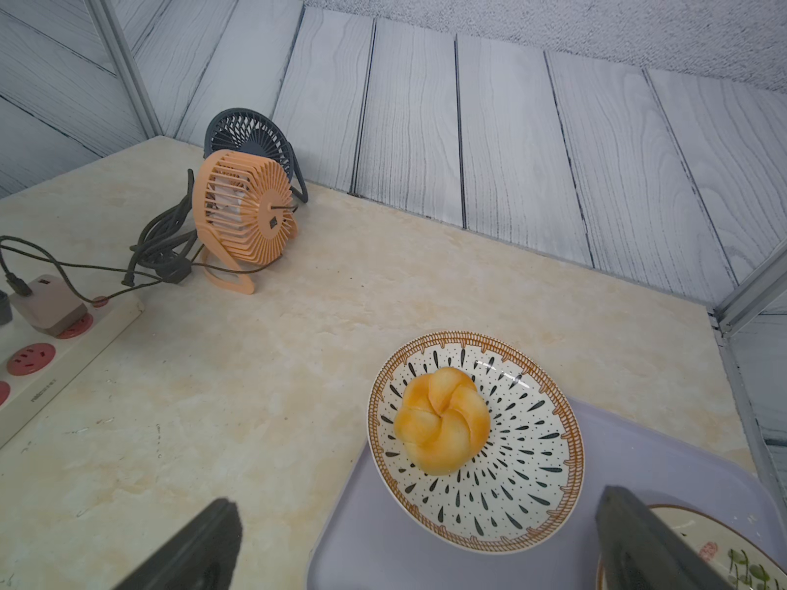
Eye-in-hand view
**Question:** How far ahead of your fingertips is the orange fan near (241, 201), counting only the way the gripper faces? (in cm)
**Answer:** Around 33.3 centimetres to go.

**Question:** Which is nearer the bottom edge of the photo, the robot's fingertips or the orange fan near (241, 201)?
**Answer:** The robot's fingertips are closer to the bottom edge than the orange fan near (241, 201).

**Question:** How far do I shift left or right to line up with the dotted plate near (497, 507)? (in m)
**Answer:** 0.080 metres to the right.

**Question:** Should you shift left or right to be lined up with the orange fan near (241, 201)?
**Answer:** It's left for the orange fan near (241, 201).

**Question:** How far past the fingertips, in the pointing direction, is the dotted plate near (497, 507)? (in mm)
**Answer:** 123 millimetres along the approach axis.

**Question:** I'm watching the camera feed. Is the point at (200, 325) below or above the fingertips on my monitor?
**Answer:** In the image, the point at (200, 325) is above the fingertips.

